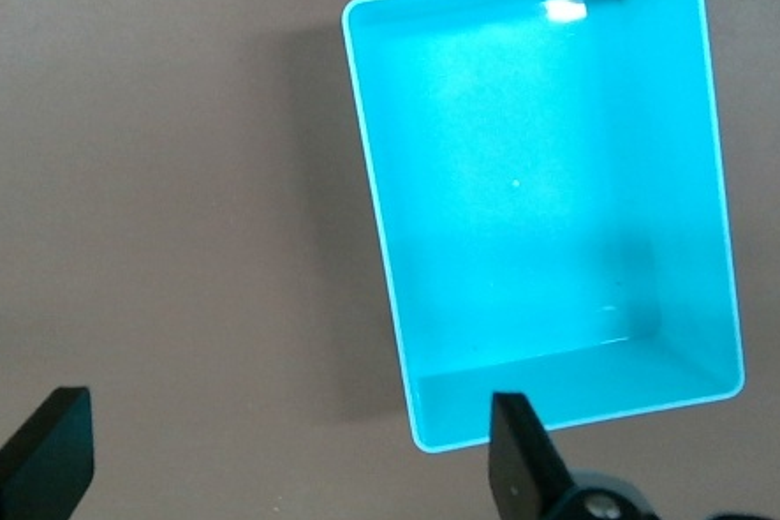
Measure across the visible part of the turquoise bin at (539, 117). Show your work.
True size ≈ 25.2 cm
Edges: (379, 227), (721, 169)
Size in the image = √((721 − 379)² + (227 − 169)²) = 347 px
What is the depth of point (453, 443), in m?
0.476
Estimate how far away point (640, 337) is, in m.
0.571
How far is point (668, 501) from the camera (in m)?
0.594
